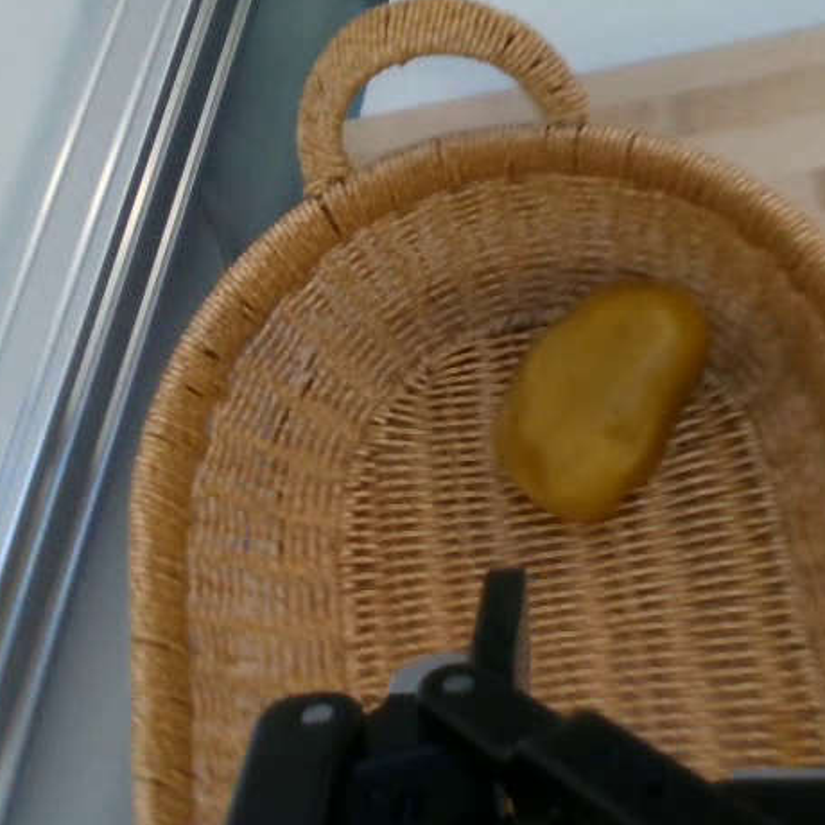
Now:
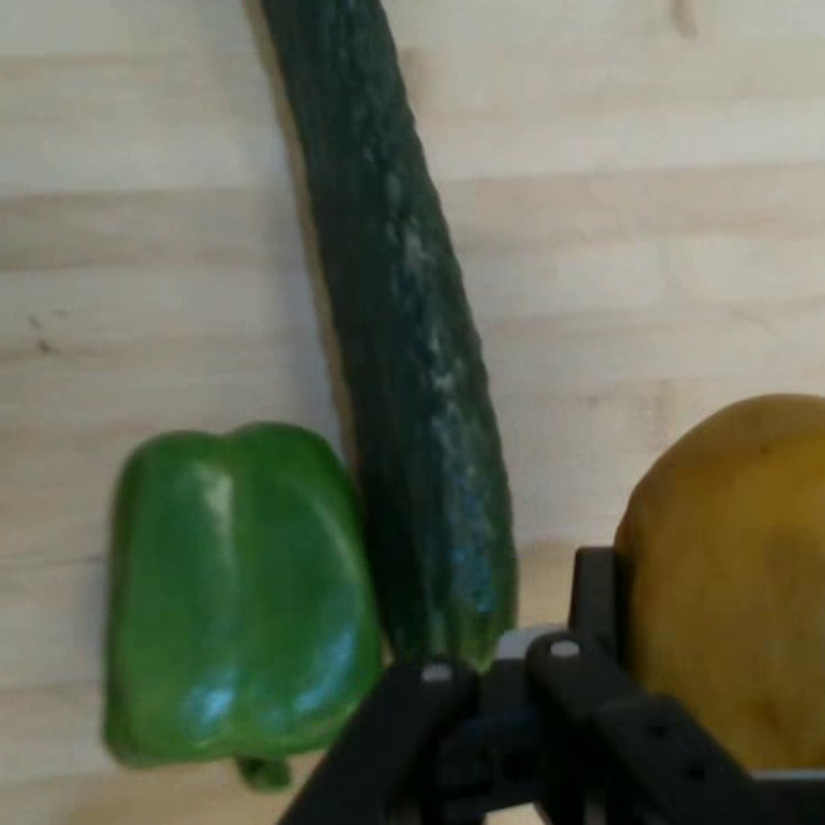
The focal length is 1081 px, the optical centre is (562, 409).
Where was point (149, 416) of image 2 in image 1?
out of view
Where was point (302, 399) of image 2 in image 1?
out of view
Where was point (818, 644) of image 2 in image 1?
out of view
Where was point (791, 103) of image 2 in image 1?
out of view
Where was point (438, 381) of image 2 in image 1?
out of view
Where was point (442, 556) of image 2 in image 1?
out of view
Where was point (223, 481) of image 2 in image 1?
out of view
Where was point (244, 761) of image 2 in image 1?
out of view
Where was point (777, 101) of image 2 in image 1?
out of view
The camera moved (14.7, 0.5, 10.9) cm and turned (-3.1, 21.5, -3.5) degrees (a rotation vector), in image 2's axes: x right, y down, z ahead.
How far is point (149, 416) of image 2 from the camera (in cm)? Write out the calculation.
Match in image 1: out of view, so can't triangulate
Estimated depth ≈ 31.2 cm
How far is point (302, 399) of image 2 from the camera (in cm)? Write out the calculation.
Match in image 1: out of view, so can't triangulate
Estimated depth ≈ 32.0 cm
